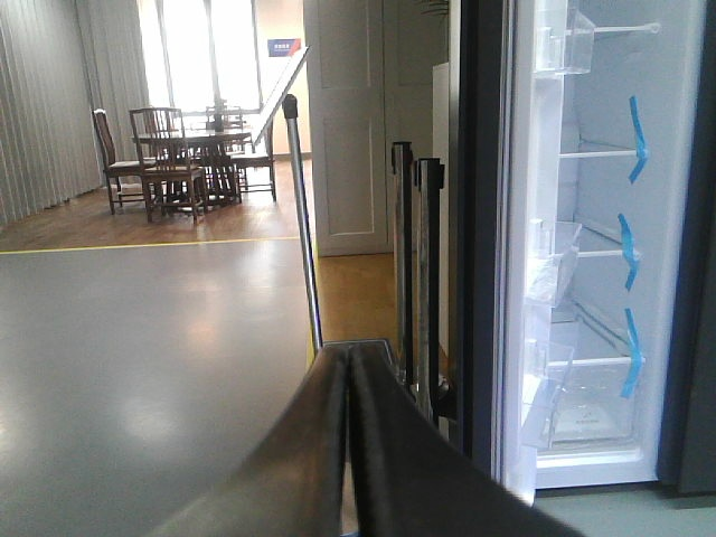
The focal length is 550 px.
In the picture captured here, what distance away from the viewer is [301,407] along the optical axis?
0.090 meters

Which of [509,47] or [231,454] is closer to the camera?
[509,47]

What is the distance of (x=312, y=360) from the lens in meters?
2.193

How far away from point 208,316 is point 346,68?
1.705m

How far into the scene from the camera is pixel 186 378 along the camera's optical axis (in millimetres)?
2114

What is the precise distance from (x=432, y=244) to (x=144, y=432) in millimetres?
1100

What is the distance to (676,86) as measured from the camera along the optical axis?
1.176m

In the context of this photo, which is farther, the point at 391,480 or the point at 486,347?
the point at 486,347

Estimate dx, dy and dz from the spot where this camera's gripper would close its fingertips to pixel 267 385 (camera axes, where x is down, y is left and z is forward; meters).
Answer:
(0.486, 0.283, 1.901)

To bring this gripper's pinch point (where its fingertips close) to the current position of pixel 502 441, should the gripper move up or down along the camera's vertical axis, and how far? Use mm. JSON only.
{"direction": "down", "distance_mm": 306}

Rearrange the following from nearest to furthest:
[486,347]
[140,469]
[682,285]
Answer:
1. [486,347]
2. [682,285]
3. [140,469]

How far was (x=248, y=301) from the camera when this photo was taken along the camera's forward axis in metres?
2.905

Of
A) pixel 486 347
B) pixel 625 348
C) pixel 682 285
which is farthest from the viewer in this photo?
pixel 625 348

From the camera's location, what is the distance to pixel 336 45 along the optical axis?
10.985 ft

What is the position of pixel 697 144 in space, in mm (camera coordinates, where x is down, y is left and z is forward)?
(-207, -735, 1168)

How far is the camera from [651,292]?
131.8cm

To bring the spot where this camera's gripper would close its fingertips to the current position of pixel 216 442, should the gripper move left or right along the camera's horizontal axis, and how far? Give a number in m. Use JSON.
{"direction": "left", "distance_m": 0.394}

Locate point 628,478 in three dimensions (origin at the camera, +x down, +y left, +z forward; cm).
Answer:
(58.3, -70.2, 138.9)

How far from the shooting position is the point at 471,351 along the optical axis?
92.5cm

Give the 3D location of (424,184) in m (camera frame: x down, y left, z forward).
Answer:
(-0.157, -0.207, 1.451)

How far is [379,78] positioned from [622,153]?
2265 mm

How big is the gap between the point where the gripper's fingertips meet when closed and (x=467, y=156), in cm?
78.5

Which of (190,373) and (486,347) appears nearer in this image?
(486,347)

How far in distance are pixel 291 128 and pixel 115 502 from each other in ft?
3.568

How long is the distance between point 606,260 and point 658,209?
258mm

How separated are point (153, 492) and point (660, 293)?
1373 mm

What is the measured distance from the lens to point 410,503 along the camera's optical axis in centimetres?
6.3
